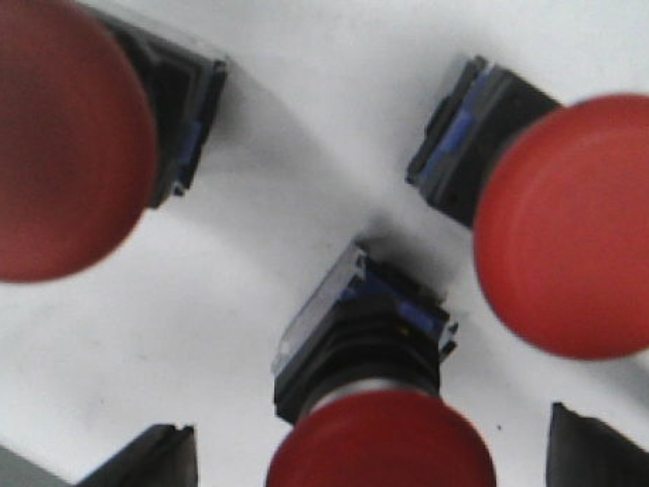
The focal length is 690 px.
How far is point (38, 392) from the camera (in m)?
0.184
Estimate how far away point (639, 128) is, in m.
0.092
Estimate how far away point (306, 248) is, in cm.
17.4
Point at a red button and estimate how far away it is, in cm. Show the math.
Location: (607, 225)
Endpoints: (608, 96), (608, 357)
Size in the image = 357 − 96 = 261 px
Actual size ≈ 3.7 cm
Distance = focal length × actual size ÷ size in the image = 690 × 3.7 ÷ 261 = 9.8 cm
